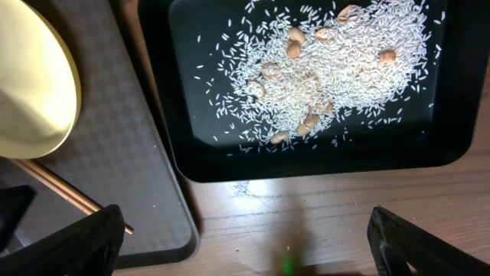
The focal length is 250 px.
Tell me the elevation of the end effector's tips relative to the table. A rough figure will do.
approx. 0.18 meters

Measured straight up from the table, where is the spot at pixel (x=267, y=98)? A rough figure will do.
approx. 0.00 meters

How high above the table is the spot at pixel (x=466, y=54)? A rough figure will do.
approx. 0.02 meters

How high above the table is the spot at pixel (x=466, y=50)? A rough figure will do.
approx. 0.02 meters

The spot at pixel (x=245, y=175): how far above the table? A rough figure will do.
approx. 0.03 meters

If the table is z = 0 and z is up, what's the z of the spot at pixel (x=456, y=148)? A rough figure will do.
approx. 0.03 meters

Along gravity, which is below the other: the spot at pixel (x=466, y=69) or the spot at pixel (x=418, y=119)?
the spot at pixel (x=418, y=119)

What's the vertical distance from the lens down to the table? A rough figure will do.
approx. 0.25 meters

